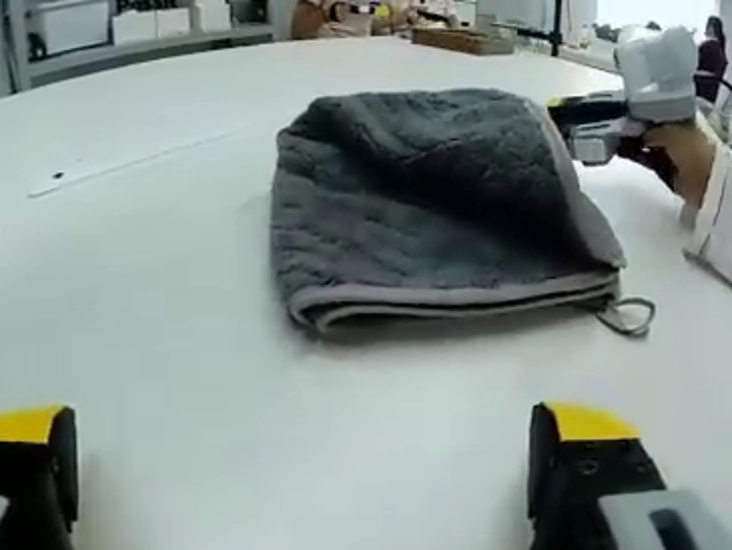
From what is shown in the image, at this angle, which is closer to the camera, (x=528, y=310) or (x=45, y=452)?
(x=45, y=452)

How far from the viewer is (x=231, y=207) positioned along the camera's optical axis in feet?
0.87

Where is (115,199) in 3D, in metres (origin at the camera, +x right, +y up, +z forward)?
(-0.176, 0.051, 0.260)

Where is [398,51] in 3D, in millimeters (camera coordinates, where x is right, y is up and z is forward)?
(104, 599, 1039)

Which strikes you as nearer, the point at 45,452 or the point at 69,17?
the point at 45,452

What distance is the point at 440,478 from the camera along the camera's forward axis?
0.428 feet

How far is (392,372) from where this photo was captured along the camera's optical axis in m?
0.17

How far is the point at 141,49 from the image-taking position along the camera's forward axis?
5.604 ft

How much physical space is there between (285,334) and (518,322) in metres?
0.11

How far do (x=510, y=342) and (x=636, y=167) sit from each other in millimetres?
379

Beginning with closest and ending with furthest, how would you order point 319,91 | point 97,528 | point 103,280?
point 97,528 < point 103,280 < point 319,91

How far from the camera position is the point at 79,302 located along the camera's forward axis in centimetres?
17.4

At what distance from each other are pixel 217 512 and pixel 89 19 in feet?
7.61

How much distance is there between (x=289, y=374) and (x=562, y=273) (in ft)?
0.45

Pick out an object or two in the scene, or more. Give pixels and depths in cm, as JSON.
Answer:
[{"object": "gray towel", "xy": [438, 209], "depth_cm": 22.4}, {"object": "white desk", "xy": [113, 326], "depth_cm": 16.6}]

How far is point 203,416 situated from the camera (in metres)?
0.14

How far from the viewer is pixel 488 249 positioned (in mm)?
202

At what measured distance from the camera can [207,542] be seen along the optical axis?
0.10 m
